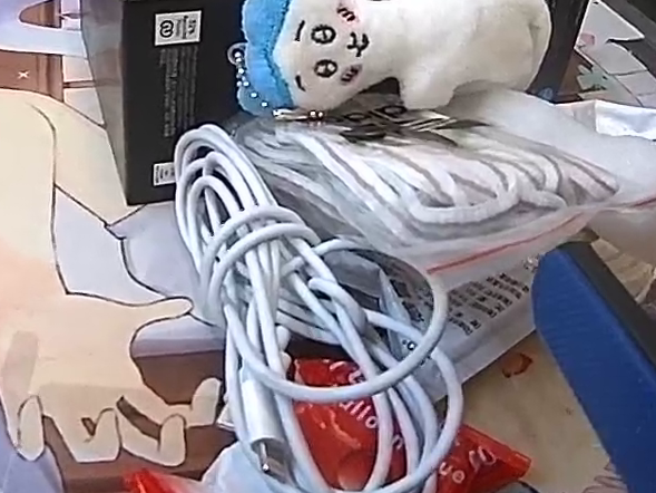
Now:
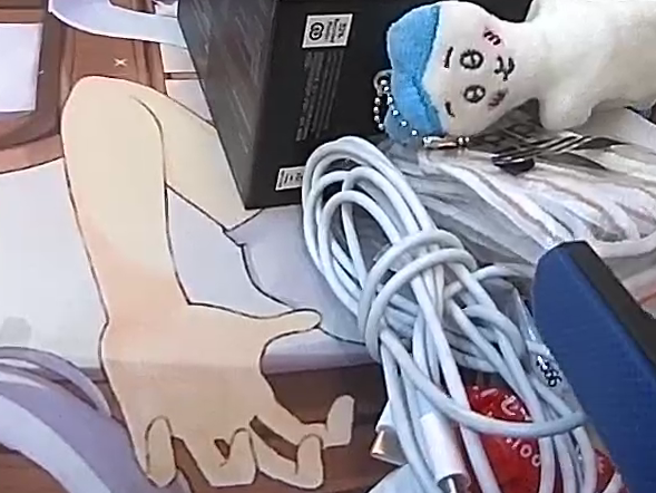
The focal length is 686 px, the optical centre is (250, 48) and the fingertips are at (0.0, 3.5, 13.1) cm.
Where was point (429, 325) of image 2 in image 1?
[256, 296]
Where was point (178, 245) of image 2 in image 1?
[61, 240]
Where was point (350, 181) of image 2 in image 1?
[206, 166]
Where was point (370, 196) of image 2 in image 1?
[221, 178]
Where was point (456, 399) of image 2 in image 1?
[271, 366]
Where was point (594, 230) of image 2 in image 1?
[421, 195]
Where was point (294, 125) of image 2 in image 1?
[160, 121]
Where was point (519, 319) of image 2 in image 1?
[379, 295]
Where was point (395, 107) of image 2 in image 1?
[247, 78]
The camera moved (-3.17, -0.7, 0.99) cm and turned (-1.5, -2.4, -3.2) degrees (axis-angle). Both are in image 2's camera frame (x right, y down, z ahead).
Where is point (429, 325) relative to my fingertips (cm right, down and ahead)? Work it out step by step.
Same point in image 1: (256, 296)
Lens distortion: too large to triangulate
Depth by eye ≈ 12.5 cm
Right of the camera ≈ 3.6 cm
Down from the camera ≈ 5.5 cm
Offset = (right, down, depth) − fingertips = (3.6, 5.5, 12.5) − (0.0, 3.5, 13.1) = (3.6, 2.0, -0.6) cm
If I closed now, would that point be between the fingertips? maybe
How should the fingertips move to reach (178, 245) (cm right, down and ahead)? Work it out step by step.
Same point in image 1: (61, 240)
Lens distortion: too large to triangulate
Depth by eye ≈ 19.3 cm
Right of the camera ≈ -2.1 cm
Down from the camera ≈ 5.7 cm
Offset = (right, down, depth) − fingertips = (-2.1, 5.7, 19.3) − (0.0, 3.5, 13.1) = (-2.1, 2.2, 6.2) cm
If I closed now, would that point be between the fingertips? no
